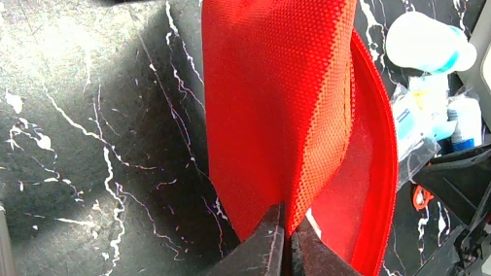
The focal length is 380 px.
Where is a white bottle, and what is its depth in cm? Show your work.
Location: (423, 44)
Edges: (426, 71), (437, 20)
Apparent size = √((437 - 426)² + (71 - 20)²) = 52 px
True size ≈ 4.4 cm
Distance = focal length × true size / apparent size = 380 × 4.4 / 52 = 32.2 cm
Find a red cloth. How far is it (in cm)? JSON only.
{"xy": [300, 126], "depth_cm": 11.1}
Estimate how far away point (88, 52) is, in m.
0.20
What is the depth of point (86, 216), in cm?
20.4
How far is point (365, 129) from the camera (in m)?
0.17
